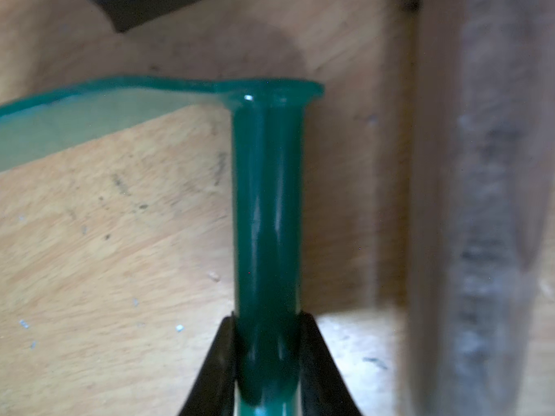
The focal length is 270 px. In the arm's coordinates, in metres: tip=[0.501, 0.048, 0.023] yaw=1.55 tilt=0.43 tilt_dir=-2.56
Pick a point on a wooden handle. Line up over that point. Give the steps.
Wooden handle: pixel (495, 12)
Spot straight below the gripper: (260, 331)
Offset right in the picture ≈ 0.052 m
Offset up in the picture ≈ 0.085 m
Picture right, in the arm's axes = (cos(yaw), sin(yaw)) = (cos(1.55), sin(1.55)) = (0.021, 1.000)
Picture up, in the arm's axes = (-sin(yaw), cos(yaw)) = (-1.000, 0.021)
Move = offset right × picture right + offset up × picture up = 0.052 × (0.021, 1.000) + 0.085 × (-1.000, 0.021) = (-0.084, 0.054) m
Goal = tip + move = (0.501, 0.048) + (-0.084, 0.054) = (0.417, 0.102) m
Distance to move = √((-0.084)² + 0.054²) = 0.100 m
Lined up before moving (within 0.02 m)? 0.100 ≥ 0.02, so no
